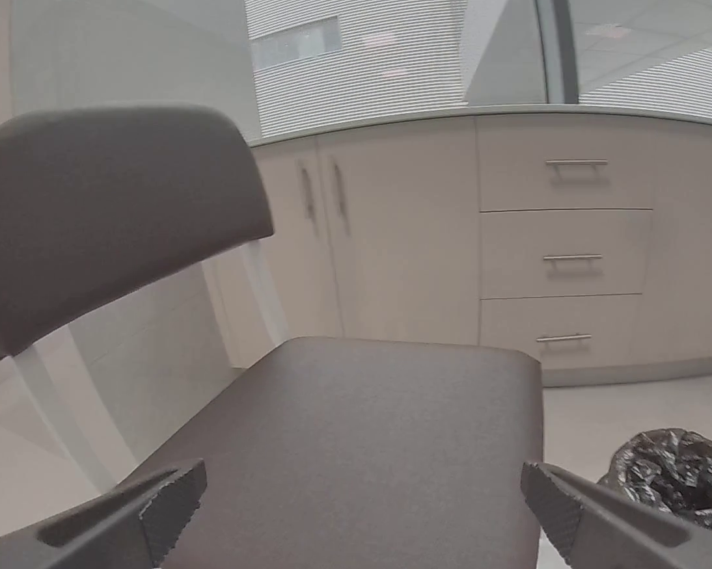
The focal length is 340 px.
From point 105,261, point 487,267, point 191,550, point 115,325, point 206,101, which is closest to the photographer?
point 191,550

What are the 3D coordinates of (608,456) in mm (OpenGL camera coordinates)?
(629, -421, -653)

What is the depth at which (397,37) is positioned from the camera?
1.101 meters

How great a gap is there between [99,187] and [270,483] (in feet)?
1.024

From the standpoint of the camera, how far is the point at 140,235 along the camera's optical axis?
0.305 m

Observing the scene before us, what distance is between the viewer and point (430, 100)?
117.4cm

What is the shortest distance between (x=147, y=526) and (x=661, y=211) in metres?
1.020

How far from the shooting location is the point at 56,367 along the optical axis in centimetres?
50.6

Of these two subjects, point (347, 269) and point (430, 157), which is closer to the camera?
point (430, 157)

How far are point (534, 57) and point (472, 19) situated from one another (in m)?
0.265

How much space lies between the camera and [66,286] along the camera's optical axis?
237mm

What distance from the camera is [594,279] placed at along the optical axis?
747 mm

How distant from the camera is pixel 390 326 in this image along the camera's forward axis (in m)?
0.911

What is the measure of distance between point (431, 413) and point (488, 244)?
0.570m

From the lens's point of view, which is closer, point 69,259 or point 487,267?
point 69,259

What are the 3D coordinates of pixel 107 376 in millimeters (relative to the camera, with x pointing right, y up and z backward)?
(-549, -196, -622)

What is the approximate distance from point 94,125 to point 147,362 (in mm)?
641

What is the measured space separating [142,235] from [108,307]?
0.482m

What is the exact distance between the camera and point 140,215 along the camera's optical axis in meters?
0.306

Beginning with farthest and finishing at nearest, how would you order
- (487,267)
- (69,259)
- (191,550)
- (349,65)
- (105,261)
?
1. (349,65)
2. (487,267)
3. (105,261)
4. (69,259)
5. (191,550)

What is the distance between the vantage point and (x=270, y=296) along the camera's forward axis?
0.521 meters

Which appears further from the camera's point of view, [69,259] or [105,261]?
[105,261]

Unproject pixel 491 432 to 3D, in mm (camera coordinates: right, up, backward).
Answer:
(123, -133, -276)
